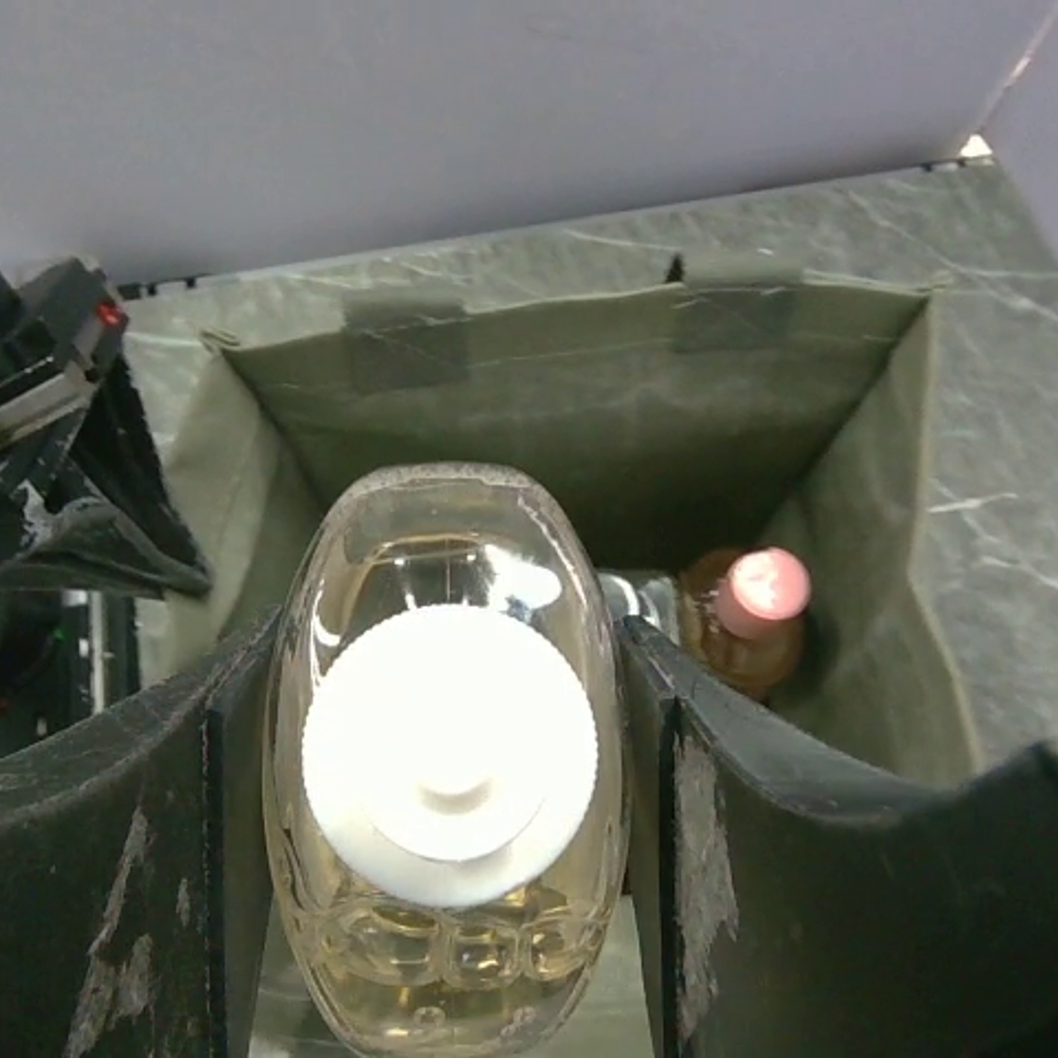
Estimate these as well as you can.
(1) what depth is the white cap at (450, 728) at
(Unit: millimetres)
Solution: Approx. 97 mm.
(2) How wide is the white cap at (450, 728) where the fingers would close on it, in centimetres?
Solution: Approx. 3.3 cm.
